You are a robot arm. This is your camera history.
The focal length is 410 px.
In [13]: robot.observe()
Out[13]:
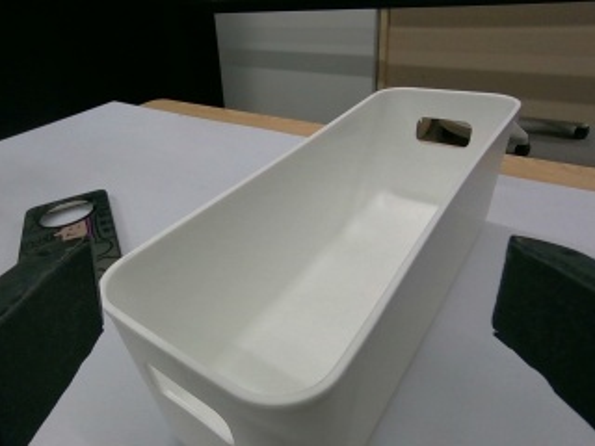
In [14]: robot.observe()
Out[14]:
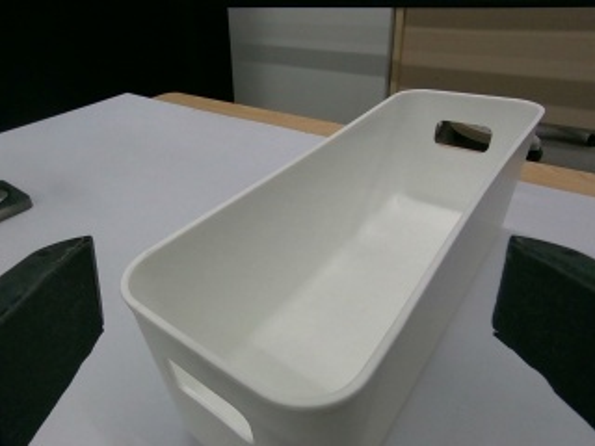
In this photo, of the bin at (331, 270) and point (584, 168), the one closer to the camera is the bin at (331, 270).
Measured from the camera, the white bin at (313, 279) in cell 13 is 11.0 in away.
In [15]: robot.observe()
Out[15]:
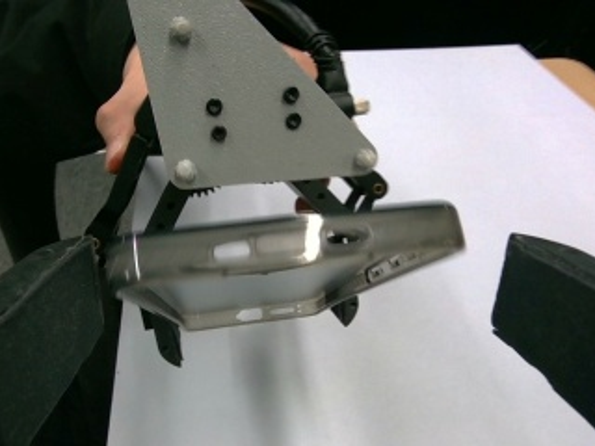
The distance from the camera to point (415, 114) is 18.0 in.
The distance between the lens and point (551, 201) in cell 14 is 14.2 in.
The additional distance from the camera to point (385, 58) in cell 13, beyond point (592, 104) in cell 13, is 10.3 in.
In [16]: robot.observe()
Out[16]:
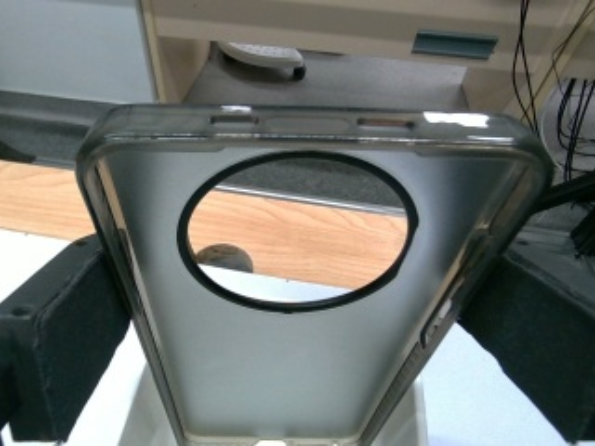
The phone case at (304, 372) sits 4.2 in from the camera.
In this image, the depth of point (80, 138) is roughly 54.7 in.
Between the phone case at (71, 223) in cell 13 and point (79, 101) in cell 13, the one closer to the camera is the phone case at (71, 223) in cell 13.
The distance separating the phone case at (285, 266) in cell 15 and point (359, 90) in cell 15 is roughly 17.3 in.
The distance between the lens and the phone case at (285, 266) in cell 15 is 3.2 in.
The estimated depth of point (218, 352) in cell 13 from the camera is 8.8 in.
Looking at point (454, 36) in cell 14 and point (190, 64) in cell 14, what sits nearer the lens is point (454, 36) in cell 14.
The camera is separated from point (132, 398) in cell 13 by 8.1 in.
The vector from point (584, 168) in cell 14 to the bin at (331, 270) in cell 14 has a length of 71.2 in.
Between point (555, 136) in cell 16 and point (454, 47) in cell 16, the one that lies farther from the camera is point (555, 136) in cell 16.
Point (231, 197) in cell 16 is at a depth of 14.2 in.
